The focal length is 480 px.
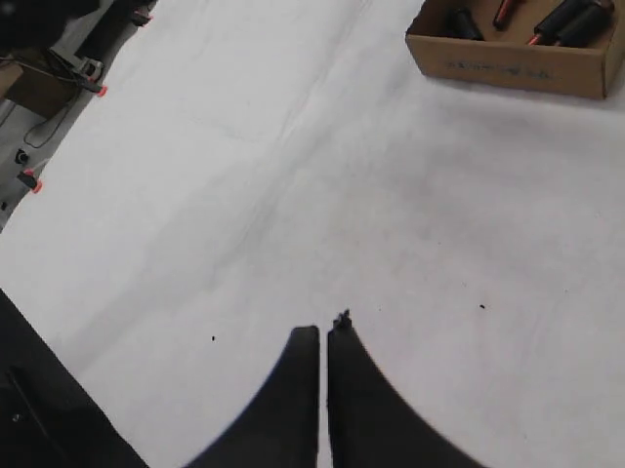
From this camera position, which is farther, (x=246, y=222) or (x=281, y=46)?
(x=281, y=46)

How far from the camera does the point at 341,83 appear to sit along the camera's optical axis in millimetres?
493

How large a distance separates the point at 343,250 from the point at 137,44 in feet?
1.71

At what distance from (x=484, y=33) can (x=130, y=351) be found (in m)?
0.45

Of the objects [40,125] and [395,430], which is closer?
[395,430]

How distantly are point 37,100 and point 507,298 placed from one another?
2561 mm

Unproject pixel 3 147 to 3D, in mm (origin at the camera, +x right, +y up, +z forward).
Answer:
(-1677, 352, 2591)

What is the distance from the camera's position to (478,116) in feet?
1.32

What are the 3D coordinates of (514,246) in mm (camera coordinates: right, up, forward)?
(141, -23, 346)

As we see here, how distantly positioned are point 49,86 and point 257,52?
2.16 meters

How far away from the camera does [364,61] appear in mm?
489

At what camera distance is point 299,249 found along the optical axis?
0.44m

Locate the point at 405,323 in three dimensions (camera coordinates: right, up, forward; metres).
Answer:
(0.066, -0.082, 0.361)

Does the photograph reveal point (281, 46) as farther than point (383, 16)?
Yes

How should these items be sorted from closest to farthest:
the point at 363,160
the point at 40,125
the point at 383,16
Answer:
the point at 363,160 < the point at 383,16 < the point at 40,125

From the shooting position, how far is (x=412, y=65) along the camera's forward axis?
456 millimetres

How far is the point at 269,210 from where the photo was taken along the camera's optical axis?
47.4 cm

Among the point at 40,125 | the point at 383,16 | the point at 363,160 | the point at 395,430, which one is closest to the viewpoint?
the point at 395,430

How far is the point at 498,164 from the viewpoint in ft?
1.24

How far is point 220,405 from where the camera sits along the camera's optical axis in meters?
0.41

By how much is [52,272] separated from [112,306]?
5.43 inches

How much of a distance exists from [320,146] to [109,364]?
1.013 feet

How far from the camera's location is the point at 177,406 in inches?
17.06
